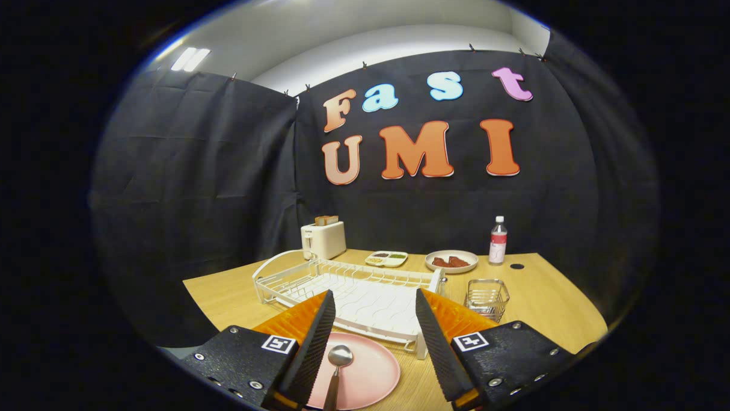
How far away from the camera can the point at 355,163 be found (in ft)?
3.499

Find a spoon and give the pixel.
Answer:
[338, 364]

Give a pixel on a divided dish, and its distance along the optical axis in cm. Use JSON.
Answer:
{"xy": [386, 259], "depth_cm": 71.7}

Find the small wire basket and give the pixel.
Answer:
[486,298]

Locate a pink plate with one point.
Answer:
(367, 372)

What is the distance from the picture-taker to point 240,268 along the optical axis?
2.123 feet

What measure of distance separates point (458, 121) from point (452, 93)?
0.680 feet

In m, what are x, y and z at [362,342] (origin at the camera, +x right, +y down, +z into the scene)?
(-0.007, 0.263, 0.254)

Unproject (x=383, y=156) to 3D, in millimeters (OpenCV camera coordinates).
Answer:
(92, -291, 982)

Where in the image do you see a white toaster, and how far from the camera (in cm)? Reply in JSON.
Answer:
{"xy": [323, 238], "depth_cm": 74.0}

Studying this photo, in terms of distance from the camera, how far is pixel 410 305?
37.6 centimetres

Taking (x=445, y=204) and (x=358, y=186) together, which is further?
(x=358, y=186)

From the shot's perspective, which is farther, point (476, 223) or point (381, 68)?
point (381, 68)

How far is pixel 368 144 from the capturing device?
40.36 inches

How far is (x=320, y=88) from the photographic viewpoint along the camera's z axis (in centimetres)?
123.4

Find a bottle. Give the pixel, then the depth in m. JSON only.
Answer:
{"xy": [498, 241], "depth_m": 0.545}

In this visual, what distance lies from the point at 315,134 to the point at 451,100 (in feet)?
2.896

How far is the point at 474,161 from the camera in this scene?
751mm

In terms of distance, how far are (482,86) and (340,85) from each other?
92.9 cm

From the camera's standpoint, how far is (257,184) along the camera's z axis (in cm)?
104.2

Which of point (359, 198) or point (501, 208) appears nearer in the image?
point (501, 208)

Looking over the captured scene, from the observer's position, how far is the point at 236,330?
0.201 ft

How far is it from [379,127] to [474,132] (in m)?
0.501
